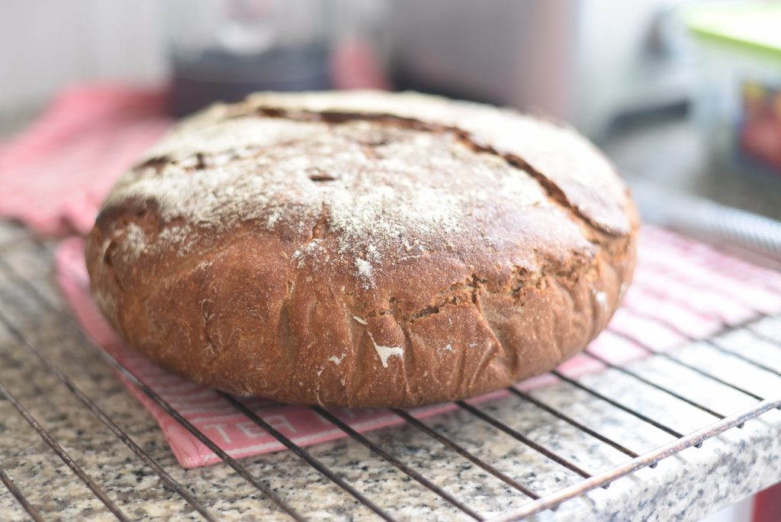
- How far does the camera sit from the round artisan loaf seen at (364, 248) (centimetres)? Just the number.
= 55.7
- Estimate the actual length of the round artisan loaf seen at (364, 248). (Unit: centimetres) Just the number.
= 23.5
